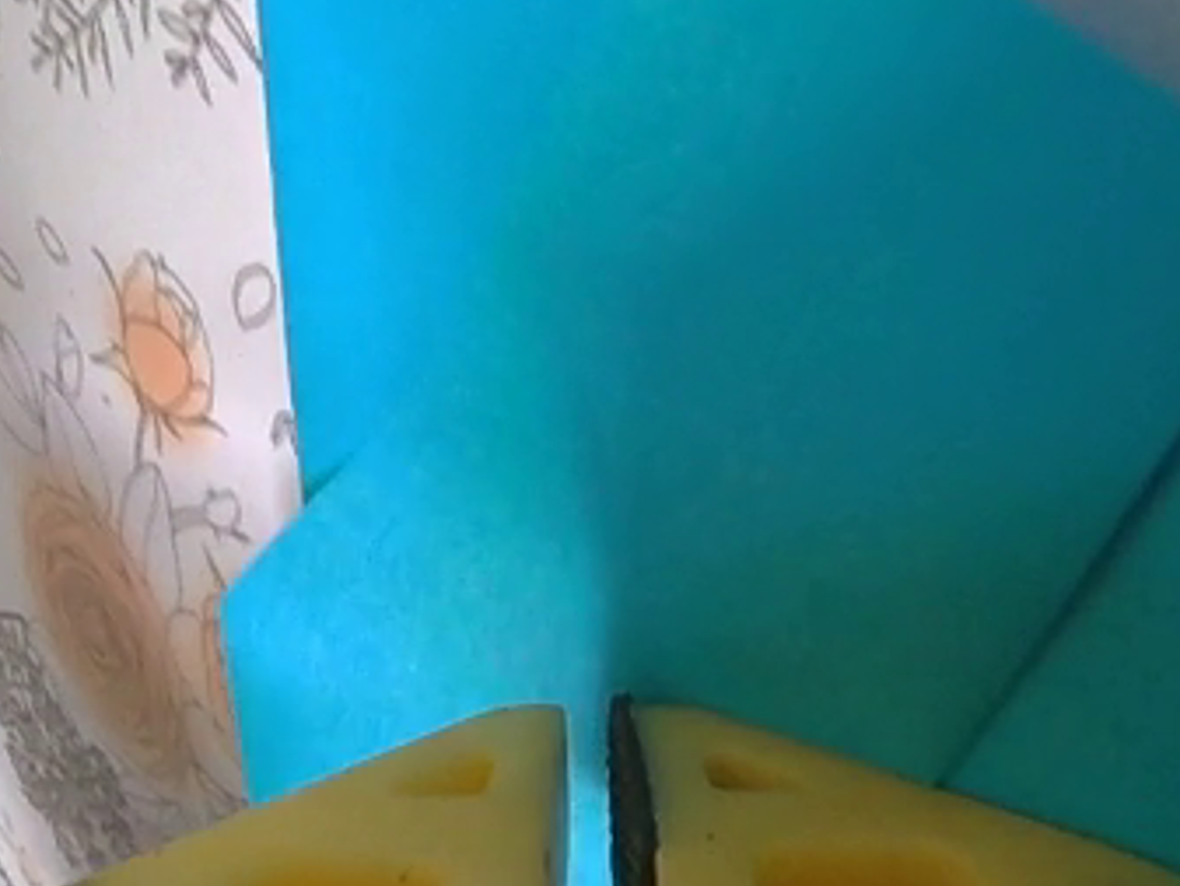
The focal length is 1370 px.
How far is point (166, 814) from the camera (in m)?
0.171
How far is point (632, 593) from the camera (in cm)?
8.6
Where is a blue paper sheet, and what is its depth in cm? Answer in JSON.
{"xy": [863, 292], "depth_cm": 6.7}
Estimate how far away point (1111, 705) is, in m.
0.065
